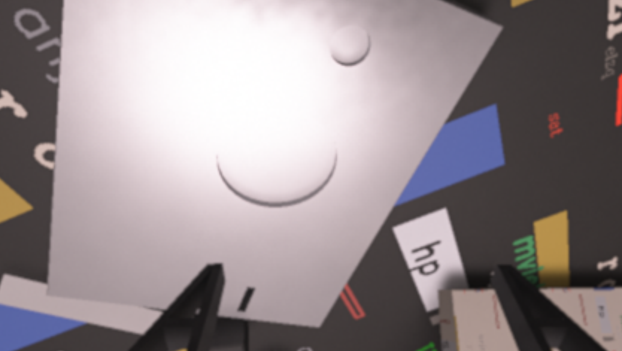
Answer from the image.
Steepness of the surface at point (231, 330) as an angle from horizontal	90°
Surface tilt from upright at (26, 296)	90°
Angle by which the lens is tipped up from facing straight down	37°
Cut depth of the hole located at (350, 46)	0.3 cm
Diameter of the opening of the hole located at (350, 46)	1.5 cm
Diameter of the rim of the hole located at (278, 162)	4.9 cm
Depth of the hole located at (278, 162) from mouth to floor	0.4 cm
